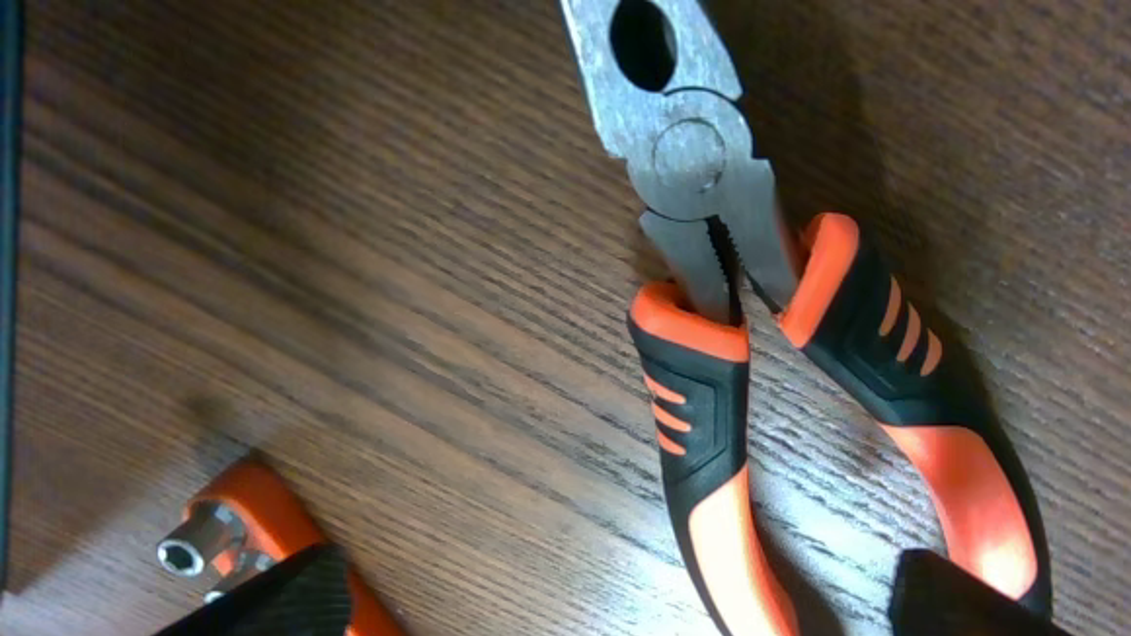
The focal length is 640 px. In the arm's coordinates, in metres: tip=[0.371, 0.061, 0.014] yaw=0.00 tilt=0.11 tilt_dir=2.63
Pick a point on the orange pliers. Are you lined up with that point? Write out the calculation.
Orange pliers: pixel (701, 408)
Going straight down, the gripper lands at: (631, 488)
Offset right in the image ~ 0.011 m
Offset up in the image ~ 0.027 m
Image right, in the arm's axes = (cos(yaw), sin(yaw)) = (cos(0.00), sin(0.00)) = (1.000, 0.000)
Image up, in the arm's axes = (-sin(yaw), cos(yaw)) = (0.000, 1.000)
Move = offset right * image right + offset up * image up = 0.011 * (1.000, 0.000) + 0.027 * (0.000, 1.000) = (0.011, 0.027) m
Target = tip + move = (0.371, 0.061) + (0.011, 0.027) = (0.382, 0.088) m
Distance to move = sqrt(0.011**2 + 0.027**2) = 0.029 m
Lined up (within 0.02 m)? 0.029 >= 0.02, so no
